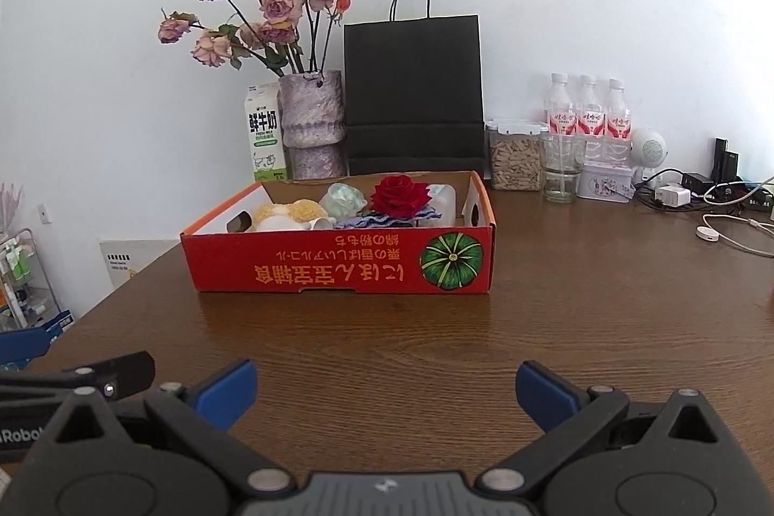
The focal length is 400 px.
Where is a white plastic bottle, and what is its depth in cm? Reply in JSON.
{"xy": [561, 117], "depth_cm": 67.3}
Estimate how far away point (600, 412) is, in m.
0.07
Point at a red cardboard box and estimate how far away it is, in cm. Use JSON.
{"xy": [385, 260], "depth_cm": 37.5}
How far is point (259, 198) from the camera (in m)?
0.57
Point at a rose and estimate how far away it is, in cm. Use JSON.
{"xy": [397, 197], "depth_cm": 39.1}
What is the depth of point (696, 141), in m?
0.66
